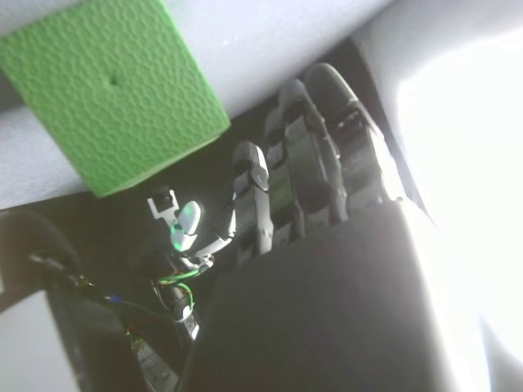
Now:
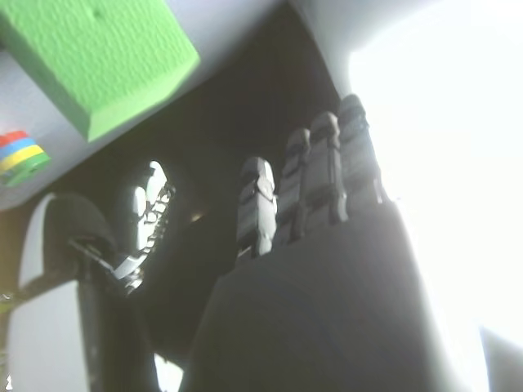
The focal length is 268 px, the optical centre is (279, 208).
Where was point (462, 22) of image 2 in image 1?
[499, 67]
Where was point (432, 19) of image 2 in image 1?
[474, 63]
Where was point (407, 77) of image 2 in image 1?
[450, 107]
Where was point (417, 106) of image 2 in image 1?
[457, 132]
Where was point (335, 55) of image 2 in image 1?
[388, 86]
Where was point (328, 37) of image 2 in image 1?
[384, 72]
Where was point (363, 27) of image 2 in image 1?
[415, 66]
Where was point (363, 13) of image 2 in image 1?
[416, 55]
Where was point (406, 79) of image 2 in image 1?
[449, 109]
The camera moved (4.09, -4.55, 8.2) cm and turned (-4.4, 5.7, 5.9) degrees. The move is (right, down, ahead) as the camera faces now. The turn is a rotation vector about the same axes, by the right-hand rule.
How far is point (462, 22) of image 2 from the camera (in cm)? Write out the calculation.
In image 1: (499, 67)
Lens distortion: small
Corrected for the turn = (499, 67) rotated by (4.4, -5.7, -5.9) degrees = (451, 30)
Disparity in x = 451 − 462 = -11 px
Pixels from centre = 451 − 279 = 172 px
Depth = (focal length × move right − pixels from centre × move ahead) / disparity = (268 × 4.09 − 172 × 8.2) / (-11) = (1096.12 − 1410.4) / (-11) = -314.28 / (-11) = 28.6 cm
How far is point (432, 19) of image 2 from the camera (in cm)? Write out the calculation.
In image 1: (474, 63)
Lens distortion: small
Corrected for the turn = (474, 63) rotated by (4.4, -5.7, -5.9) degrees = (428, 27)
Disparity in y = 27 − 19 = 8 px, too small to triangulate
Depth ≈ 30.0 cm
